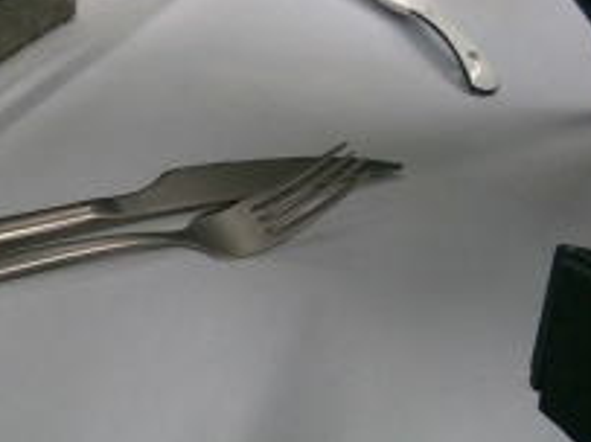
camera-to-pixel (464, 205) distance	26.1 centimeters
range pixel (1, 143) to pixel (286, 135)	11.5 centimeters
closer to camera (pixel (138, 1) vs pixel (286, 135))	pixel (286, 135)
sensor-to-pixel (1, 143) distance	22.1 centimeters
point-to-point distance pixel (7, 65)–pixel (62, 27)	4.4 centimeters
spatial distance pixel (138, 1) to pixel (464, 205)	19.5 centimeters
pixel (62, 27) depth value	29.1 centimeters
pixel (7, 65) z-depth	25.8 centimeters
